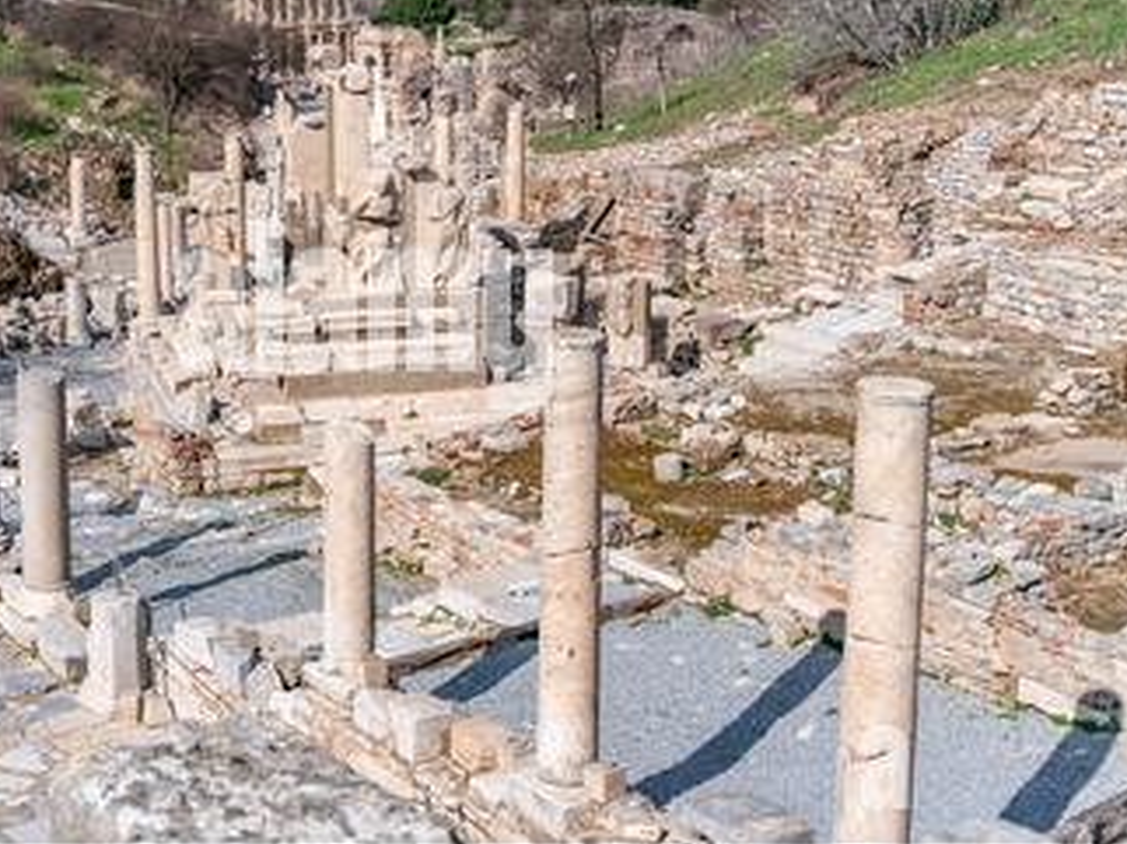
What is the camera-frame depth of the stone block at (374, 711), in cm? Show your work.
Opposite edges: (374, 688), (375, 741)
True span across the view ≈ 26.8 cm
Span in pixels = sqrt((375 - 374)^2 + (741 - 688)^2) = 53 px
Focal length ≈ 1820 px
Distance = focal length * true span / span in pixels = 1820 * 26.8 / 53 = 920.3 cm
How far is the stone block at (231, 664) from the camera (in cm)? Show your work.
Opposite edges: (235, 633), (235, 695)
True span across the view ≈ 34.7 cm
Span in pixels = 695 - 633 = 62 px
Distance = focal length * true span / span in pixels = 1820 * 34.7 / 62 = 1018.6 cm
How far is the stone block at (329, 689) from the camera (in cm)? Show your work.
Opposite edges: (300, 672), (355, 697)
True span across the view ≈ 32.6 cm
Span in pixels = sqrt((355 - 300)^2 + (697 - 672)^2) = 60 px
Distance = focal length * true span / span in pixels = 1820 * 32.6 / 60 = 988.9 cm
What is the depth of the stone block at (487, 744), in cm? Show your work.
Opposite edges: (447, 744), (519, 744)
True span across the view ≈ 35.2 cm
Span in pixels = 519 - 447 = 72 px
Distance = focal length * true span / span in pixels = 1820 * 35.2 / 72 = 889.8 cm
